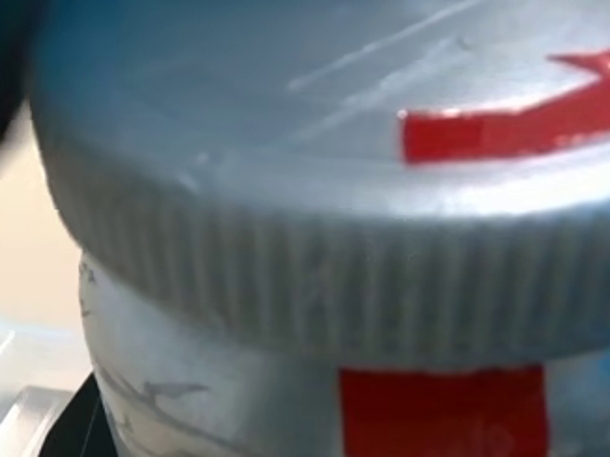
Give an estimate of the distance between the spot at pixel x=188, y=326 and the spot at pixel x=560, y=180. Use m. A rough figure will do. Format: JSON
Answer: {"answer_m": 0.03}
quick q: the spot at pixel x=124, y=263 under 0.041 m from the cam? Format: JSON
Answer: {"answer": false}
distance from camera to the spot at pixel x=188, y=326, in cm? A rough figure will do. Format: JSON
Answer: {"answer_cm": 6}
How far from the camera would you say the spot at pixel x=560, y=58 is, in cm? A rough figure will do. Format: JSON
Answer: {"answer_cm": 6}
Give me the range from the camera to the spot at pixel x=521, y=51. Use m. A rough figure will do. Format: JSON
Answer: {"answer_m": 0.06}
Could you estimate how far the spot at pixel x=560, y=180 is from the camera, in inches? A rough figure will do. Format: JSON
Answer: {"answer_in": 2}
